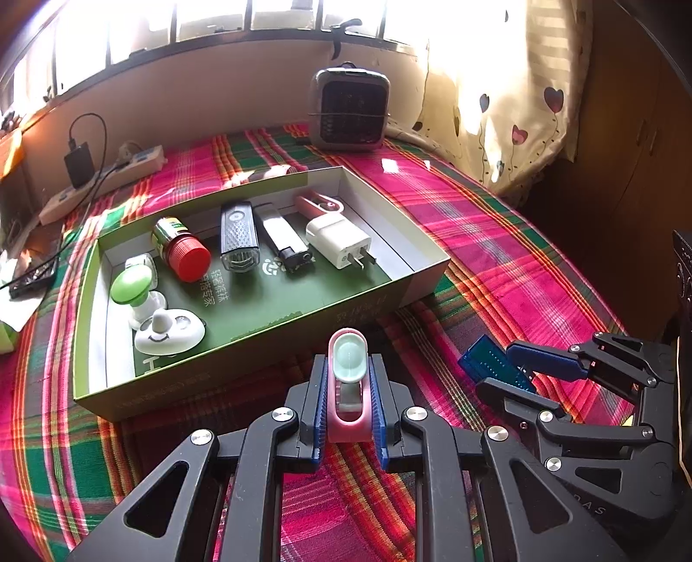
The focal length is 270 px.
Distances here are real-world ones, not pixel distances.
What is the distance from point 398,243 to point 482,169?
16.79 inches

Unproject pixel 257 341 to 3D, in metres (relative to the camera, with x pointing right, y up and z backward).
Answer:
(-0.041, -0.022, -0.119)

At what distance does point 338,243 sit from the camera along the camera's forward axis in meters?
0.185

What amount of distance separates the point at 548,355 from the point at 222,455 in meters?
0.174

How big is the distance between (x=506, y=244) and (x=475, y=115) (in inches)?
15.02

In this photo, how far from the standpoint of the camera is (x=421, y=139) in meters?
0.448

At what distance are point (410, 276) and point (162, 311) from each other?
0.143 meters

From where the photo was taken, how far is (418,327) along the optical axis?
172mm

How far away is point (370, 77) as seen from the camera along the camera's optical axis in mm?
286

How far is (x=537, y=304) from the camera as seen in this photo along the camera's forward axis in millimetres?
202

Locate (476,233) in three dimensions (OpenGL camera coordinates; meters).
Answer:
(0.143, 0.066, -0.260)

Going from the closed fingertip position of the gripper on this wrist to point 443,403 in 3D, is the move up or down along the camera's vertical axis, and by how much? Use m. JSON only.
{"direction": "down", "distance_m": 0.029}

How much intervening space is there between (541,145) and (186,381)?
713mm

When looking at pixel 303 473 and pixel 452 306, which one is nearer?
pixel 303 473

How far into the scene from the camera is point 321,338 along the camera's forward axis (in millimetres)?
150

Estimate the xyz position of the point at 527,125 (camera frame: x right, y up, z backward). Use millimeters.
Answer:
(412, 382, -406)

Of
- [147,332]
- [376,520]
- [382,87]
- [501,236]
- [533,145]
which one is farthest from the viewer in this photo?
[533,145]

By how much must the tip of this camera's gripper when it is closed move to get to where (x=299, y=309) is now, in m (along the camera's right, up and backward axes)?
(-0.029, 0.025, -0.040)

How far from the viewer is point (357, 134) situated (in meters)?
0.346

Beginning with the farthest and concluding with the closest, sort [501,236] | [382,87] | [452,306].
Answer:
[382,87]
[501,236]
[452,306]

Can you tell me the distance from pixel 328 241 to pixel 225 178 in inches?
7.82

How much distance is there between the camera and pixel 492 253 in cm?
23.9

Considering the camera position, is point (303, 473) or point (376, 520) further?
point (376, 520)

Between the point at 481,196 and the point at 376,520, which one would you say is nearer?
the point at 376,520

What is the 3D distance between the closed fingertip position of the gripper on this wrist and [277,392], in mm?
41

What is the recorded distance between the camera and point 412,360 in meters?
0.156

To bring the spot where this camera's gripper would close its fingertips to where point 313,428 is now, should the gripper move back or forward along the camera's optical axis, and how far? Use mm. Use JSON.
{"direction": "back", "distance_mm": 56}
